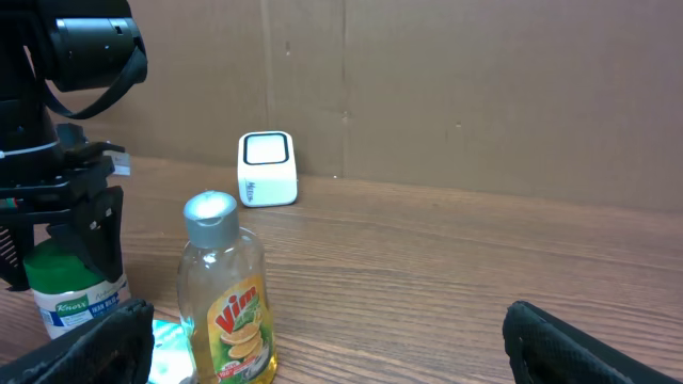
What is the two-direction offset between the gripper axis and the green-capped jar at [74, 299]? 20.3 centimetres left, 11.3 centimetres down.
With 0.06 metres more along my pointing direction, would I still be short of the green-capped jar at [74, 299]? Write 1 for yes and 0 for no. 1
